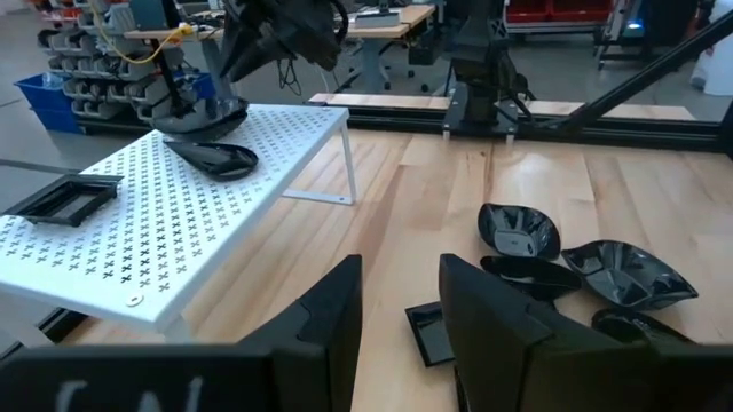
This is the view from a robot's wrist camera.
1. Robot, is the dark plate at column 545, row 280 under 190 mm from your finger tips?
Nope.
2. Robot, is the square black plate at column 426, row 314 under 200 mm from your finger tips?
Nope.
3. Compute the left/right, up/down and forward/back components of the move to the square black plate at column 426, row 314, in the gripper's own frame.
43 mm right, 156 mm down, 199 mm forward.
